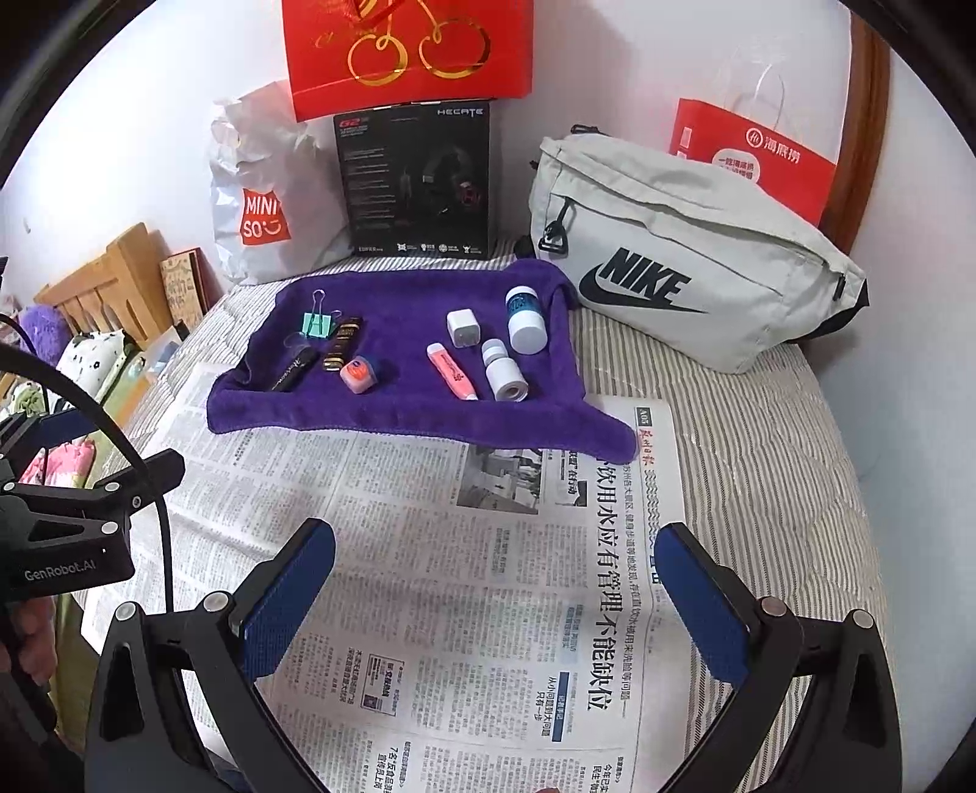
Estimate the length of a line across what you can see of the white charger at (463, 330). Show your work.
Physical size ≈ 3.9 cm
Edge pixels: (461, 309), (466, 347)
Apparent size = sqrt((466 - 461)^2 + (347 - 309)^2) = 38 px
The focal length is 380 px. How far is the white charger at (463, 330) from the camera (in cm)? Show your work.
Depth = focal length * physical size / apparent size = 380 * 3.9 / 38 = 39.0 cm
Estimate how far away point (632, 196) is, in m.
0.330
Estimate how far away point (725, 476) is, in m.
0.284
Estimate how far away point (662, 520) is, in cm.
25.7
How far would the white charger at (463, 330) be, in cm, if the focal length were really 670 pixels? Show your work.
Depth = focal length * physical size / apparent size = 670 * 3.9 / 38 = 68.8 cm
